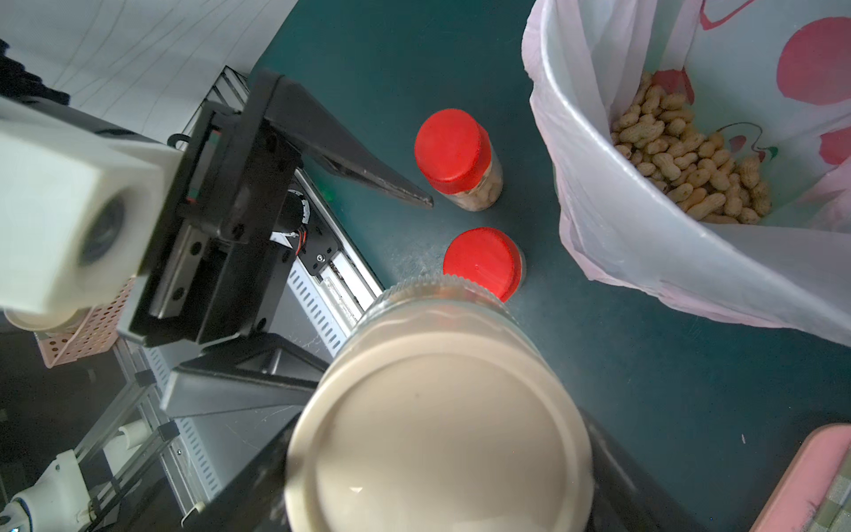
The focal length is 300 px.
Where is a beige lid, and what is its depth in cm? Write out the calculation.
Position in the image: (441, 436)
Edges: (302, 415), (579, 415)
Span in the image = 579 - 302 = 277 px
Physical span ≈ 6.7 cm
Depth = focal length × physical span / span in the image = 300 × 6.7 / 277 = 7.3 cm
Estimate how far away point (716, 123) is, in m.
0.263
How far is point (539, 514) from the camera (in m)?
0.075
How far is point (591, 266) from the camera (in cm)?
17.4
